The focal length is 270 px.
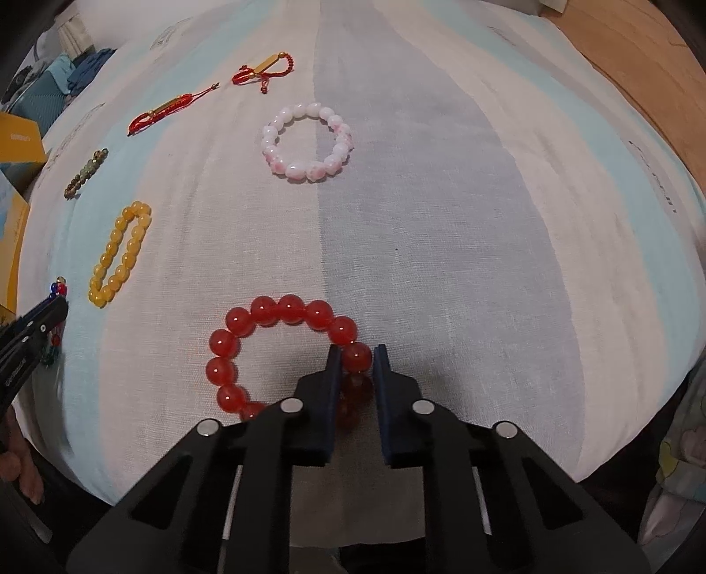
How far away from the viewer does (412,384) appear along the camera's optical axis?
92 millimetres

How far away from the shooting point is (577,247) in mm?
148

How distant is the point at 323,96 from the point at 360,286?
0.177 m

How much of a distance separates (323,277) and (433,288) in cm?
5.5

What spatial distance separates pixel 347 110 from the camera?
0.184 meters

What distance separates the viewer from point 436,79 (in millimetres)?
219

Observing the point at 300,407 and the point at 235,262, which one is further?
the point at 235,262

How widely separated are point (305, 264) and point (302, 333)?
3.5 centimetres

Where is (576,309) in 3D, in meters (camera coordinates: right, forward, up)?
(0.137, 0.132, -0.014)

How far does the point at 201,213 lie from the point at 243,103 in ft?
0.425

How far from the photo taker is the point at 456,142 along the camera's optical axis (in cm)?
17.6

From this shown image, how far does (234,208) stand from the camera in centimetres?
14.7

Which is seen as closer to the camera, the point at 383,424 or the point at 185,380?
the point at 383,424

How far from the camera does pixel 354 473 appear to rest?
0.101 metres

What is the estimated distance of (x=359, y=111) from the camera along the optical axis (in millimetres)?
184

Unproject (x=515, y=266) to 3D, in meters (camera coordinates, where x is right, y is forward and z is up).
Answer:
(0.090, 0.140, 0.012)

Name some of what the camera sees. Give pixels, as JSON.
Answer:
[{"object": "red bead bracelet", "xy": [282, 353]}]

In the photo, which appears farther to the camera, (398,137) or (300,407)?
(398,137)
